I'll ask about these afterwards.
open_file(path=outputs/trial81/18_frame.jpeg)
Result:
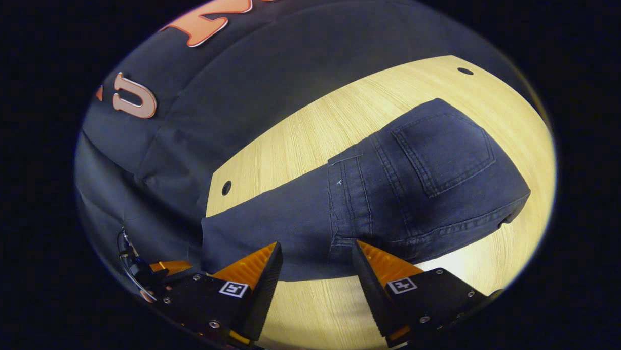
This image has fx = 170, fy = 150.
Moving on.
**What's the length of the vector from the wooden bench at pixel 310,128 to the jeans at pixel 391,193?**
I'd say 28.2 centimeters.

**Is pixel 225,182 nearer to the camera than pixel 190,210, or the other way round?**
Pixel 225,182 is in front.

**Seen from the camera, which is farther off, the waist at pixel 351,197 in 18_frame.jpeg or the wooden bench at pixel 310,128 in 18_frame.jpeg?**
The wooden bench.

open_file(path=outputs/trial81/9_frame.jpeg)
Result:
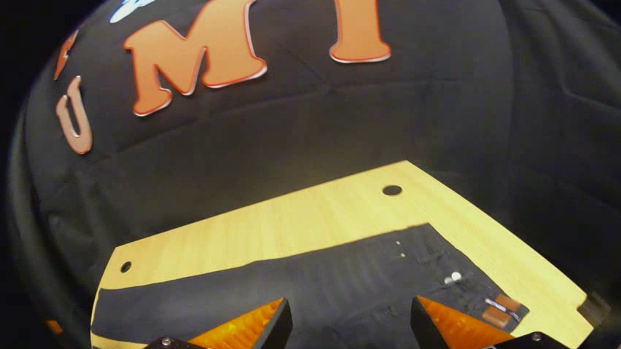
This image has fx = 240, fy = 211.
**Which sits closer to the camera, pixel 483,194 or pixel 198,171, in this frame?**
Pixel 198,171 is the nearer one.

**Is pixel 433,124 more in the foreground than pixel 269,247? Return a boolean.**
False

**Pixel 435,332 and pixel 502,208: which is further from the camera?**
Pixel 502,208 is more distant.

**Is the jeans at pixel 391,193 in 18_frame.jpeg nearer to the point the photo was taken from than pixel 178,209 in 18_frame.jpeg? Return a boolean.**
True

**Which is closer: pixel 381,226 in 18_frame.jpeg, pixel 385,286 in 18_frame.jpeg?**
Pixel 385,286 in 18_frame.jpeg is closer to the camera.

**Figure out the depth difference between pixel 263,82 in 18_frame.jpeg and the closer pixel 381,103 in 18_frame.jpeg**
Roughly 6.1 centimeters.

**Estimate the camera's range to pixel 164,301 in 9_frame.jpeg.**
It's roughly 37.4 centimeters from the lens.

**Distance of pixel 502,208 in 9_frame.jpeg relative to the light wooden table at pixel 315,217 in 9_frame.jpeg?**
About 69.4 centimeters apart.

